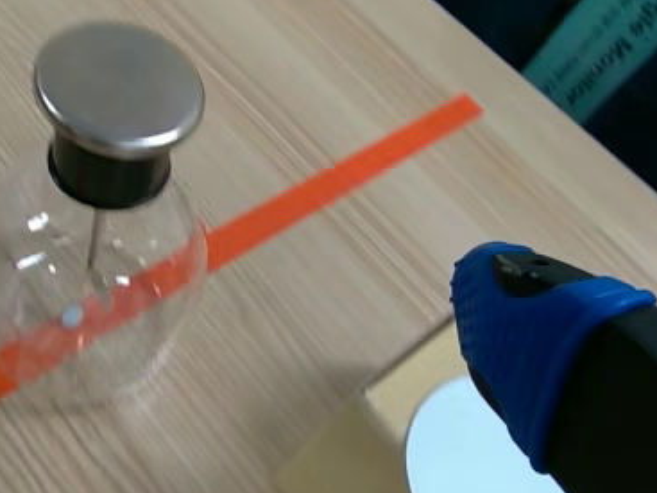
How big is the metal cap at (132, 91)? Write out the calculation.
Real size ≈ 4.8 cm
Opposite edges: (36, 91), (203, 91)
Size in the image = 203 - 36 = 167 px
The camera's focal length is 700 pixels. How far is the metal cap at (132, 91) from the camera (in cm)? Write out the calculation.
Depth = focal length * real size / size in the image = 700 * 4.8 / 167 = 20.1 cm
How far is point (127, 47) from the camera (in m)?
0.211
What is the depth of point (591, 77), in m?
0.542
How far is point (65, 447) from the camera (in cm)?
30.4
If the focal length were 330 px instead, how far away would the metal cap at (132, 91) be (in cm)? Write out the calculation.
Depth = focal length * real size / size in the image = 330 * 4.8 / 167 = 9.5 cm
